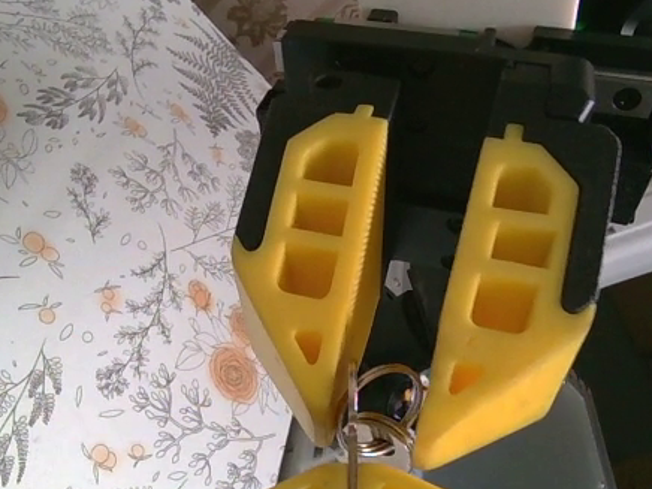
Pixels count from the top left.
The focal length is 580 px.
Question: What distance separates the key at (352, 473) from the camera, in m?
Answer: The depth is 0.082 m.

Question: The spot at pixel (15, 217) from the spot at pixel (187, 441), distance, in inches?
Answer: ~5.9 in

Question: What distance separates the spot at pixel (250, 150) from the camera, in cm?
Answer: That's 52.4 cm.

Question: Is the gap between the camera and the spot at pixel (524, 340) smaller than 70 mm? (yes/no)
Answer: no

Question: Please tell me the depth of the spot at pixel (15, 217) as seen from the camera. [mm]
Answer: Around 308 mm.

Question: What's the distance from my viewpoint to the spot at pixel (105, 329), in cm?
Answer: 31.3 cm from the camera.

